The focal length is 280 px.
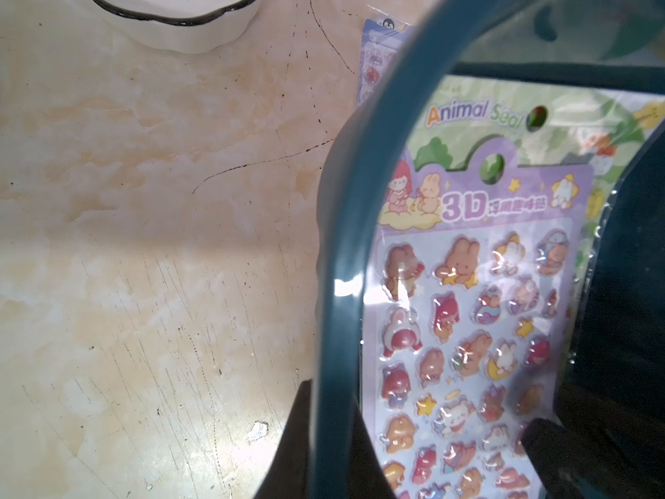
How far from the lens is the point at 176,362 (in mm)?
174

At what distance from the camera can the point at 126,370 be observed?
0.165 metres

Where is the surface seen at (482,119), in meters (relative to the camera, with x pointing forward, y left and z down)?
(0.084, -0.044, -0.036)

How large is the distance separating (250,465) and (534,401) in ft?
0.557

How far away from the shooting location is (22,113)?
15.2 cm

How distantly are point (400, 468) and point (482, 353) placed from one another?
2.12 inches

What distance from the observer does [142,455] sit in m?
0.167

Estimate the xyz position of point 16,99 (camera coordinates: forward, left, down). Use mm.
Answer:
(151, 184, -82)

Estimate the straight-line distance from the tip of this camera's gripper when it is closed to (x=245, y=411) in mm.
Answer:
117

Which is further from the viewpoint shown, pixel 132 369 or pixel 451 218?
pixel 132 369

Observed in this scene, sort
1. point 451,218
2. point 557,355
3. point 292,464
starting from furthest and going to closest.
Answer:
point 557,355 > point 451,218 > point 292,464

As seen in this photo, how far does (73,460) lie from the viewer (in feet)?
0.511

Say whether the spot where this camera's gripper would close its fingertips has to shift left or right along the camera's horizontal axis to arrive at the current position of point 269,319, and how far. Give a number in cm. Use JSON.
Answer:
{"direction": "left", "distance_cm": 3.9}

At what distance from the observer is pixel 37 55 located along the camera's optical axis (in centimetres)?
15.5

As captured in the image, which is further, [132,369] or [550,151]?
[132,369]

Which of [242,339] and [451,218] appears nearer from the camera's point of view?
[451,218]

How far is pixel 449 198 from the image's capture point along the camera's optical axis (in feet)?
0.295

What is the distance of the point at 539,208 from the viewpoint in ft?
0.329

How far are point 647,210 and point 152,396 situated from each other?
0.259 metres

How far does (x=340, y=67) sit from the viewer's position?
0.217m

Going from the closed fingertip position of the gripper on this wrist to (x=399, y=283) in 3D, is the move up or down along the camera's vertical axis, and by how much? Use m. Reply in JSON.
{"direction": "up", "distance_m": 0.038}

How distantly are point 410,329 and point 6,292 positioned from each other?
0.215 metres

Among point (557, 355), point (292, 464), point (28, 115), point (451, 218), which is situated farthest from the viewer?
point (28, 115)

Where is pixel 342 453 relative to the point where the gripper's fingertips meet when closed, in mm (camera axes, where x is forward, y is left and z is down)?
(-33, -6, -6)

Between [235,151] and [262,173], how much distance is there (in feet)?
0.075

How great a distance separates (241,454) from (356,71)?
0.899 feet

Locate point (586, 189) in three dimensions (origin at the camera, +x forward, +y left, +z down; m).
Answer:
(0.104, -0.091, -0.020)
